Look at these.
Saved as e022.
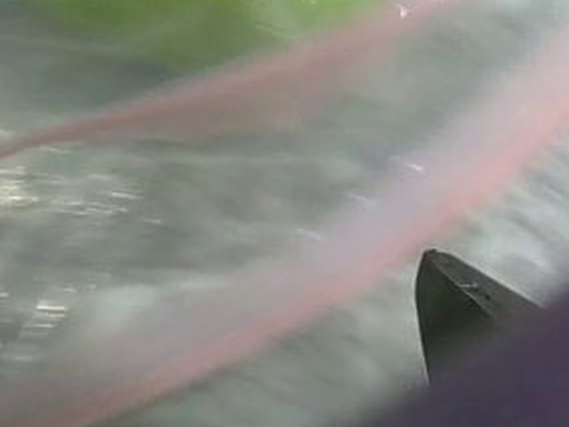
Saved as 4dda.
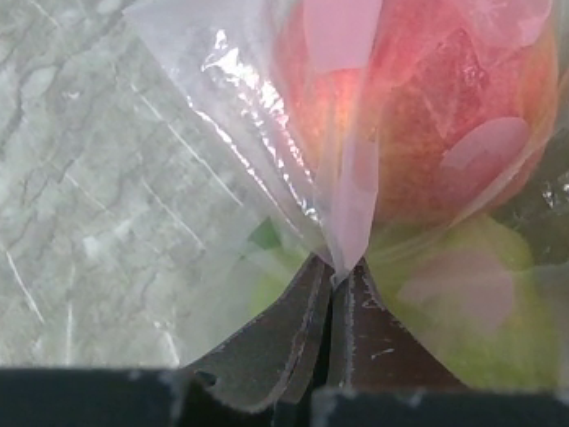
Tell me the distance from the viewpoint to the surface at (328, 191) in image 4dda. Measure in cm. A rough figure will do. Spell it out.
Thirteen centimetres.
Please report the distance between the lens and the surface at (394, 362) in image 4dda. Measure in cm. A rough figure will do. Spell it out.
Eight centimetres.
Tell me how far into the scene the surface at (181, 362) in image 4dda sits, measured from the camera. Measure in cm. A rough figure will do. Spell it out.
Twenty-six centimetres.
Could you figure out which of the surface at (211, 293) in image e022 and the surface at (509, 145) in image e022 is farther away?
The surface at (509, 145) in image e022.
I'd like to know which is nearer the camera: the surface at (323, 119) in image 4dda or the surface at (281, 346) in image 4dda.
The surface at (281, 346) in image 4dda.
